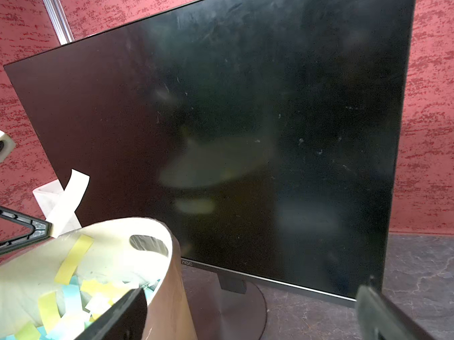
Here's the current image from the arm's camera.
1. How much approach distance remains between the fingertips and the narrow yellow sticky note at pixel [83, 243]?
The narrow yellow sticky note at pixel [83, 243] is 203 millimetres ahead.
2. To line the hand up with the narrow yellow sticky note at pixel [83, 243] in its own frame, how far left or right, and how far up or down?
To center the narrow yellow sticky note at pixel [83, 243] on the tool axis, the gripper moves 259 millimetres left and 159 millimetres down.
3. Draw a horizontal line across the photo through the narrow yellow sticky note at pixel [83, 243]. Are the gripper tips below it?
Yes.
